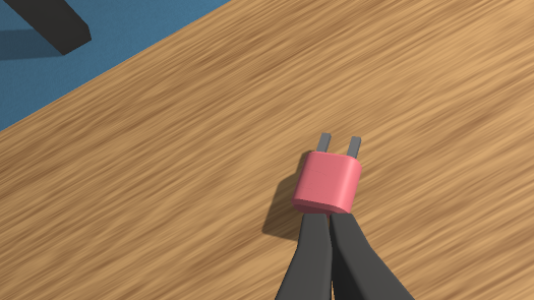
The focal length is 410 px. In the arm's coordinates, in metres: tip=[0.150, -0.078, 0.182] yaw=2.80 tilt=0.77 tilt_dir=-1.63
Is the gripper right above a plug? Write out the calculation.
Plug: pixel (328, 179)
Going straight down, the gripper lands at: (362, 292)
Offset right in the picture ≈ -0.014 m
Offset up in the picture ≈ 0.067 m
Picture right, in the arm's axes = (cos(yaw), sin(yaw)) = (cos(2.80), sin(2.80)) = (-0.942, 0.335)
Picture up, in the arm's axes = (-sin(yaw), cos(yaw)) = (-0.335, -0.942)
Move = offset right · picture right + offset up · picture up = -0.014 · (-0.942, 0.335) + 0.067 · (-0.335, -0.942) = (-0.009, -0.068) m
New position = tip + move = (0.150, -0.078) + (-0.009, -0.068) = (0.141, -0.146) m
Length of the move = √((-0.009)² + (-0.068)²) = 0.069 m
Lined up (within 0.02 m)? 0.069 ≥ 0.02, so no
